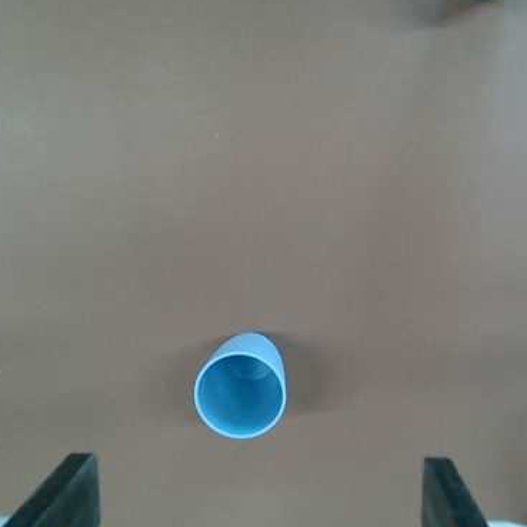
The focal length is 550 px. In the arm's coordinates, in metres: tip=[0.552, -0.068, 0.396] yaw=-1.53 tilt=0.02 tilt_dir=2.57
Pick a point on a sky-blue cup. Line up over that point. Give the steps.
Sky-blue cup: at (239, 389)
Spot straight below the gripper: (292, 276)
Gap right in the image ~ -0.054 m
Gap up in the image ~ -0.109 m
Image right, in the arm's axes = (cos(yaw), sin(yaw)) = (cos(-1.53), sin(-1.53)) = (0.041, -0.999)
Image up, in the arm's axes = (-sin(yaw), cos(yaw)) = (0.999, 0.041)
Move = gap right * image right + gap up * image up = -0.054 * (0.041, -0.999) + (-0.109) * (0.999, 0.041) = (-0.111, 0.049) m
Goal = tip + move = (0.552, -0.068) + (-0.111, 0.049) = (0.441, -0.019) m
Distance to move = sqrt((-0.111)**2 + 0.049**2) = 0.121 m
Lined up to begin with (within 0.02 m)? 0.121 >= 0.02, so no
